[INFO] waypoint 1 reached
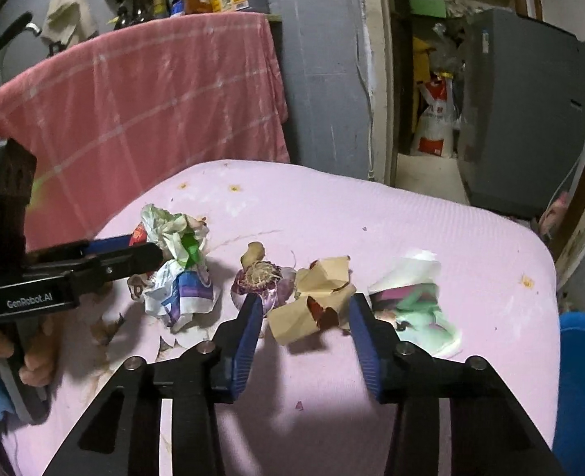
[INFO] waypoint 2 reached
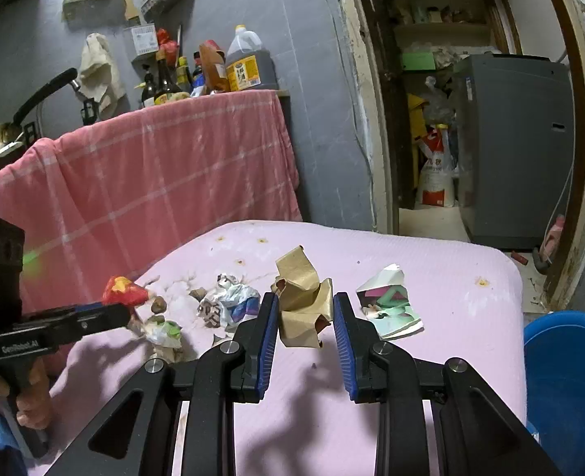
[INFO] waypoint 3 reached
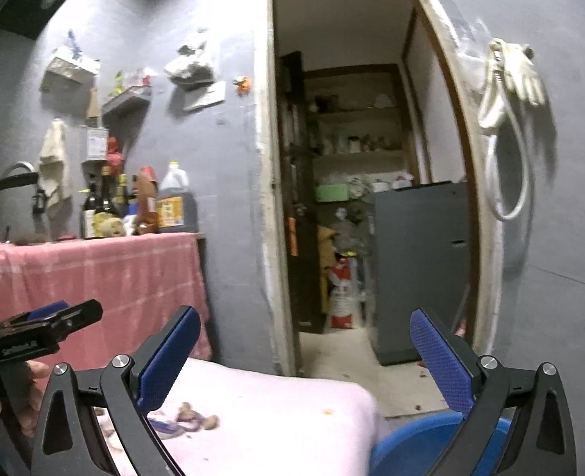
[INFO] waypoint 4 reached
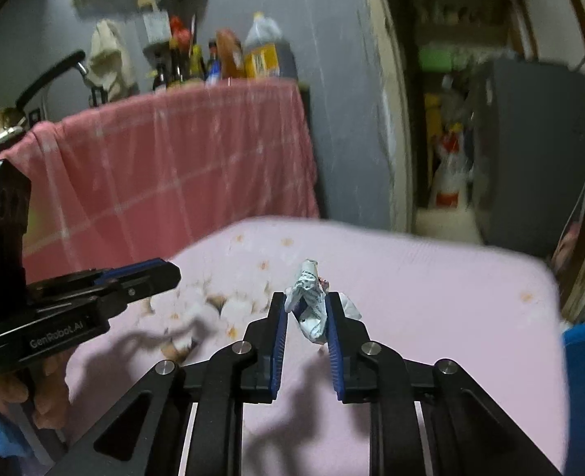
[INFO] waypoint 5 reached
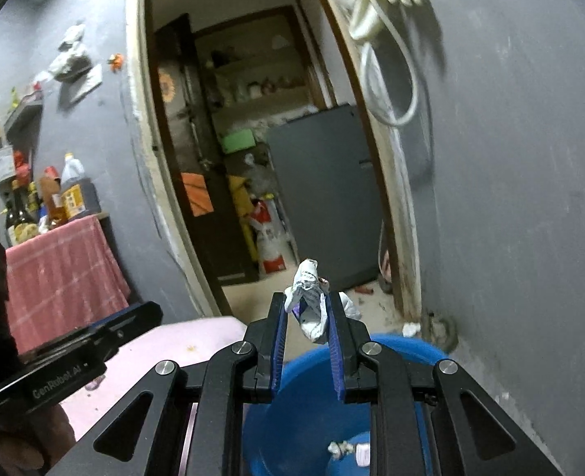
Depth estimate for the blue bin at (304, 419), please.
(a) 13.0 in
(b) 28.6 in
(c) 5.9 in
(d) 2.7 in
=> (a)
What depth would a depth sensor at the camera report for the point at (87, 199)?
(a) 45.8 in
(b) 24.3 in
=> (b)
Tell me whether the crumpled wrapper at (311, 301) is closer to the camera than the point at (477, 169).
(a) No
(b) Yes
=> (b)
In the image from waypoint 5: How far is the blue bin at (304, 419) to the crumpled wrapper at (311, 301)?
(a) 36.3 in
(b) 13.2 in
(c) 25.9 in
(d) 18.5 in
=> (b)
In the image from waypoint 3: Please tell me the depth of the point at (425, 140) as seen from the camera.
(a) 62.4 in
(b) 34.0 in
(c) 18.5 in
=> (a)
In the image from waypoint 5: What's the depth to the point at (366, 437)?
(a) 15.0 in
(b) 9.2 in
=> (a)
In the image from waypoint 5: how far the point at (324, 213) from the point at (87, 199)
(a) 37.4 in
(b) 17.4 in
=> (a)
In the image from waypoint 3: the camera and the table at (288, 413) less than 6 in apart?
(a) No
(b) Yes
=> (a)
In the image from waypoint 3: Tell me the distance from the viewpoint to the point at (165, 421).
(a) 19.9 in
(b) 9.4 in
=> (b)
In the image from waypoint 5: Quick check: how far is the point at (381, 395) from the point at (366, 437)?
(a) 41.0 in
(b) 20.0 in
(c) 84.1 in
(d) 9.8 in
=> (b)
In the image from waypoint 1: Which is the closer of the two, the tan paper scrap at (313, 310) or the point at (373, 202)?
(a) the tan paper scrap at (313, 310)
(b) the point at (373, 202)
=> (a)
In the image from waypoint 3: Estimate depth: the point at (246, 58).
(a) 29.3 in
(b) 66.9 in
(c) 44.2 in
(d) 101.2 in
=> (a)
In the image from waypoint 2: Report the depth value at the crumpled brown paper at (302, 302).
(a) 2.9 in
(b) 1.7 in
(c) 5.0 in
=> (c)
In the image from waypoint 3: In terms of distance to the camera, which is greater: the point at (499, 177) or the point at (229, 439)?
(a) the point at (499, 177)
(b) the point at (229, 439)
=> (a)
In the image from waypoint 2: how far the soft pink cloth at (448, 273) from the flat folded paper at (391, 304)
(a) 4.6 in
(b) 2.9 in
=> (b)
